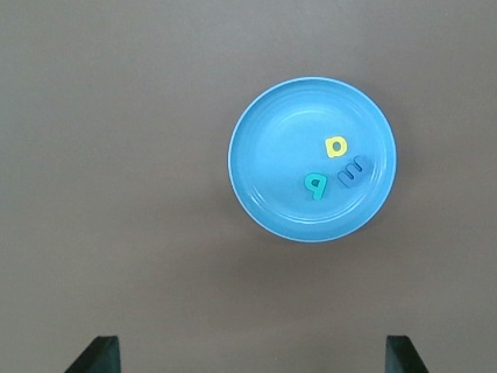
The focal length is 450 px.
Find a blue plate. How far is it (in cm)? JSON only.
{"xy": [311, 155], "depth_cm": 54.5}
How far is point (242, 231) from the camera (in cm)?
57.0
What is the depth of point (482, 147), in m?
0.550
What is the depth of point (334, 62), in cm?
52.9
